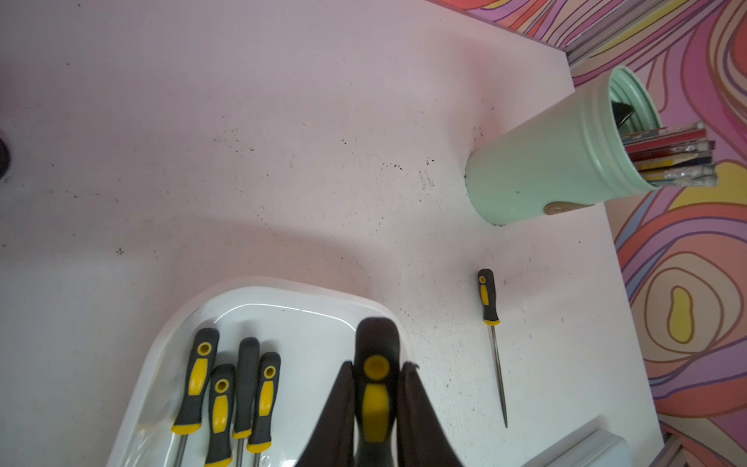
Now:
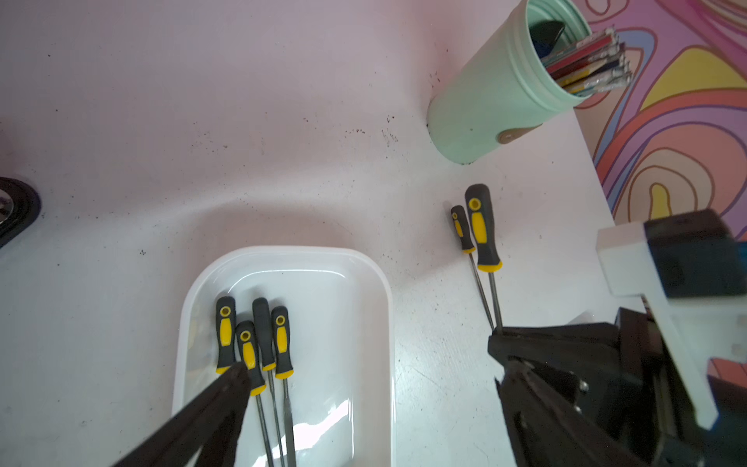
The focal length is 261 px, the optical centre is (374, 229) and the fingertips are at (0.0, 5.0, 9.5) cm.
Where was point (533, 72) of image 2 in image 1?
[609, 150]
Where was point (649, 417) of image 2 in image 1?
out of view
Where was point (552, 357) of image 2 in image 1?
out of view
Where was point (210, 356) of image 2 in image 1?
[170, 405]
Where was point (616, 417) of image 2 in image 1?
out of view
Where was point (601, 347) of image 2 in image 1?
out of view
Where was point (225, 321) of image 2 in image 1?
[201, 361]
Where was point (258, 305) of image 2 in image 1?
[247, 347]
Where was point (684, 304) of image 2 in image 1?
out of view
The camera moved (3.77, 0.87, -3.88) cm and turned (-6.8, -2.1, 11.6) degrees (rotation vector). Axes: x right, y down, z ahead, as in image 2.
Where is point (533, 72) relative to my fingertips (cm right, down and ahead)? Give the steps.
Same point in image 1: (609, 150)
Lens distortion: small
Without the rotation = (609, 150) rotated by (6.8, 2.1, -11.6) degrees = (615, 59)
Shift in x = 615 − 533 = 82 px
Pixels from centre = 615 − 374 = 241 px
Depth = (focal length × move right − pixels from centre × move ahead) / shift = (261 × 3.77 − 241 × (-3.88)) / 82 = (983.97 − (-935.08)) / 82 = 1919.05 / 82 = 23.4 cm
Right of the camera ≈ 14.2 cm
Down from the camera ≈ -13.2 cm
Offset = (right, down, depth) − fingertips = (14.2, -13.2, 23.4) − (0.0, 5.0, 9.5) = (14.2, -18.2, 13.9) cm
Is that point where the fingertips would close? no
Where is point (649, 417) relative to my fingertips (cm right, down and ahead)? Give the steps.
Same point in image 1: out of view, so can't triangulate
Depth by eye ≈ 15.2 cm
Right of the camera ≈ 16.1 cm
Down from the camera ≈ 10.3 cm
Offset = (right, down, depth) − fingertips = (16.1, 10.3, 15.2) − (0.0, 5.0, 9.5) = (16.1, 5.3, 5.7) cm
Is that point where the fingertips would close? no
